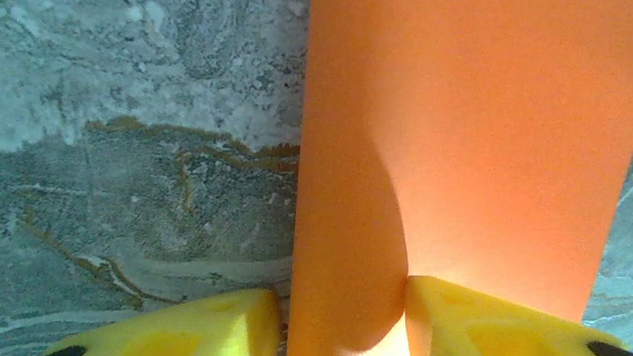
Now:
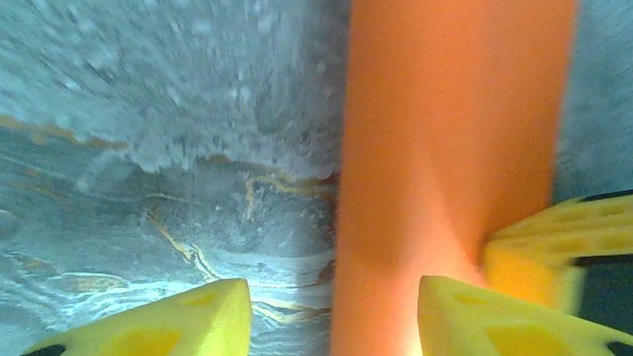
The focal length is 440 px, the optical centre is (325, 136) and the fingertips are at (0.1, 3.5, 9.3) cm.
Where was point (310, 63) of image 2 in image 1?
out of view
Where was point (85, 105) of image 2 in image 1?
out of view
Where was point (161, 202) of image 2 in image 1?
[37, 197]
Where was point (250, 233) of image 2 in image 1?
[193, 233]
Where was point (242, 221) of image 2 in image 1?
[178, 216]
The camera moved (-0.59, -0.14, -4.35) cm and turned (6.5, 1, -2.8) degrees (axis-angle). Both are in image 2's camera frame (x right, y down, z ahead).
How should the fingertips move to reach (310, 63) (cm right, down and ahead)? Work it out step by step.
Match in image 1: out of view, so can't triangulate
Depth by eye ≈ 11.5 cm
Right of the camera = (x − centre x) × depth ÷ focal length = (310 − 325) × 11.5 ÷ 440 = -0.4 cm
Down from the camera = (y − centre y) × depth ÷ focal length = (63 − 136) × 11.5 ÷ 440 = -1.9 cm
From the fingertips = (right, down, depth) − fingertips = (-0.4, -1.9, 11.5) − (0.1, 3.5, 9.3) = (-0.5, -5.4, 2.2) cm
Between the fingers? no
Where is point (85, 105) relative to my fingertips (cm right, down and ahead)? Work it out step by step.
Match in image 1: out of view, so can't triangulate
Depth by eye ≈ 9.9 cm
Right of the camera = (x − centre x) × depth ÷ focal length = (85 − 325) × 9.9 ÷ 440 = -5.4 cm
Down from the camera = (y − centre y) × depth ÷ focal length = (105 − 136) × 9.9 ÷ 440 = -0.7 cm
From the fingertips = (right, down, depth) − fingertips = (-5.4, -0.7, 9.9) − (0.1, 3.5, 9.3) = (-5.5, -4.2, 0.6) cm
Between the fingers? no
